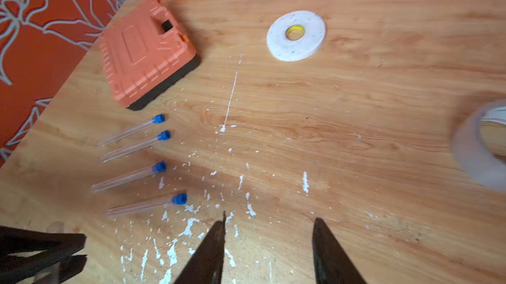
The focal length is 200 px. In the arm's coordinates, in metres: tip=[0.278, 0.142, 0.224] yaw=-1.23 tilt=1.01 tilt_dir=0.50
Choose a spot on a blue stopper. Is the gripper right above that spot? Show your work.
Blue stopper: pixel (179, 199)
Going straight down, the gripper lands at: (310, 237)
Offset right in the picture: about -0.205 m
Offset up in the picture: about 0.050 m
Picture right, in the arm's axes = (cos(yaw), sin(yaw)) = (cos(-1.23), sin(-1.23)) = (0.334, -0.942)
Picture up, in the arm's axes = (-sin(yaw), cos(yaw)) = (0.942, 0.334)
Move = offset right * picture right + offset up * picture up = -0.205 * (0.334, -0.942) + 0.050 * (0.942, 0.334) = (-0.021, 0.210) m
Target = tip + move = (0.278, 0.142) + (-0.021, 0.210) = (0.257, 0.352) m
Distance to move = sqrt((-0.021)^2 + 0.210^2) = 0.211 m
Lined up (within 0.02 m)? 0.211 >= 0.02, so no
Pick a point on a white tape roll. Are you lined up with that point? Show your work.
White tape roll: pixel (288, 50)
Going straight down, the gripper lands at: (310, 237)
Offset right in the picture: about -0.014 m
Offset up in the picture: about 0.311 m
Picture right, in the arm's axes = (cos(yaw), sin(yaw)) = (cos(-1.23), sin(-1.23)) = (0.334, -0.942)
Picture up, in the arm's axes = (-sin(yaw), cos(yaw)) = (0.942, 0.334)
Move = offset right * picture right + offset up * picture up = -0.014 * (0.334, -0.942) + 0.311 * (0.942, 0.334) = (0.288, 0.117) m
Target = tip + move = (0.278, 0.142) + (0.288, 0.117) = (0.566, 0.259) m
Distance to move = sqrt(0.288^2 + 0.117^2) = 0.311 m
Lined up (within 0.02 m)? 0.311 >= 0.02, so no
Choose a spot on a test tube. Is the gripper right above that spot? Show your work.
Test tube: pixel (163, 136)
Going straight down, the gripper lands at: (310, 237)
Offset right in the picture: about -0.269 m
Offset up in the picture: about 0.162 m
Picture right, in the arm's axes = (cos(yaw), sin(yaw)) = (cos(-1.23), sin(-1.23)) = (0.334, -0.942)
Picture up, in the arm's axes = (-sin(yaw), cos(yaw)) = (0.942, 0.334)
Move = offset right * picture right + offset up * picture up = -0.269 * (0.334, -0.942) + 0.162 * (0.942, 0.334) = (0.063, 0.308) m
Target = tip + move = (0.278, 0.142) + (0.063, 0.308) = (0.341, 0.450) m
Distance to move = sqrt(0.063^2 + 0.308^2) = 0.314 m
Lined up (within 0.02 m)? 0.314 >= 0.02, so no
